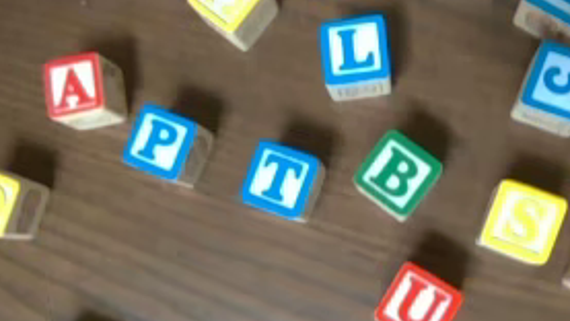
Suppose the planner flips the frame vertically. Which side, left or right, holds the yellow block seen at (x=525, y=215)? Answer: right
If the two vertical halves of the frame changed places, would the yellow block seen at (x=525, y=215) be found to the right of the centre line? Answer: no
